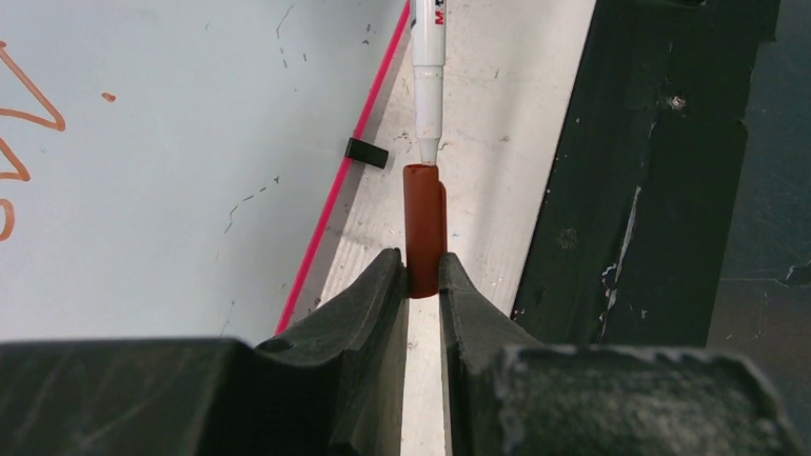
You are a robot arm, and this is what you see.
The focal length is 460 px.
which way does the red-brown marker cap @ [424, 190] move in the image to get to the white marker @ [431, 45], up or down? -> Up.
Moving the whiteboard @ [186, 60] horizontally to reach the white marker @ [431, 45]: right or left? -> Right.
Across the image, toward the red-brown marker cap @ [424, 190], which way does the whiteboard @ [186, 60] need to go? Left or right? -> Right.
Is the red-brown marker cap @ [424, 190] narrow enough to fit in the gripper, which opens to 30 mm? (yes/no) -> Yes.
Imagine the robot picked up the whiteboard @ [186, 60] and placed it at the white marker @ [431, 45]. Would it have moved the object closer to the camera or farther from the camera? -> Closer.
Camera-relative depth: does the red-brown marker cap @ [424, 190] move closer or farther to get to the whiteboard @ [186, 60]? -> Farther.
